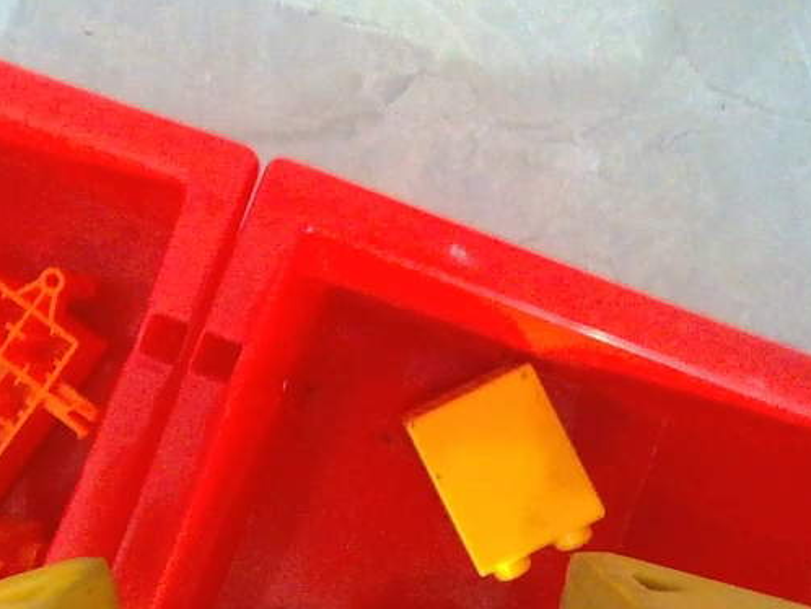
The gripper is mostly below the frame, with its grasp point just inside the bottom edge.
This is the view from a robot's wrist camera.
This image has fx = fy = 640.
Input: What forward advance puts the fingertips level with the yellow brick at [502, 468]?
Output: 5 cm.
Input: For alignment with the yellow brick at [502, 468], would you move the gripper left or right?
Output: The answer is right.
